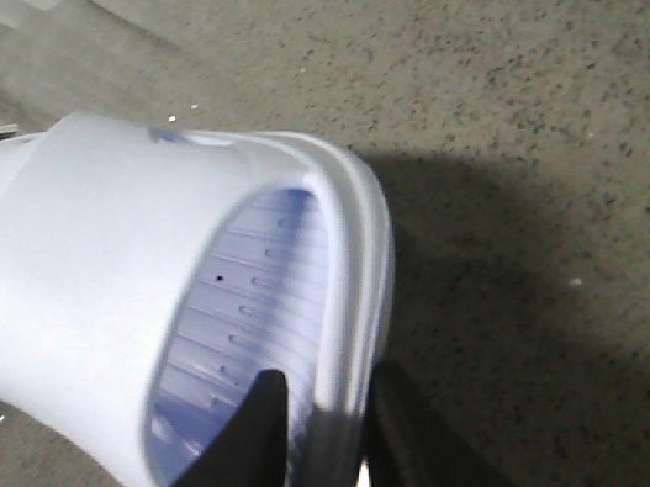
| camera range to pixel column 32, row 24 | 89.8 cm |
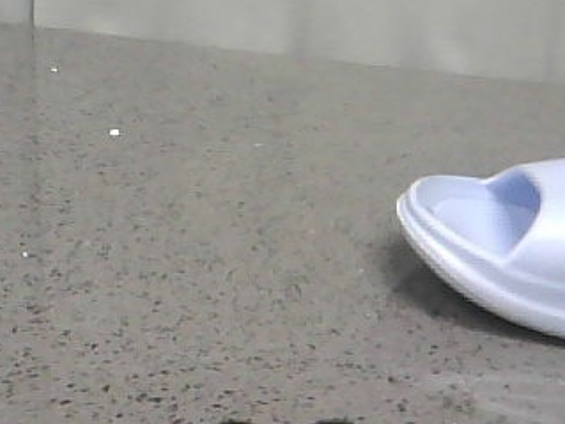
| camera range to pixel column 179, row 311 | 29.6 cm |
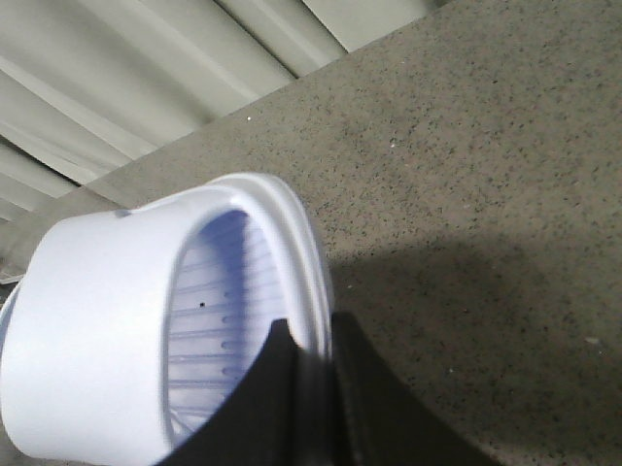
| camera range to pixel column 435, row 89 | 36.4 cm |
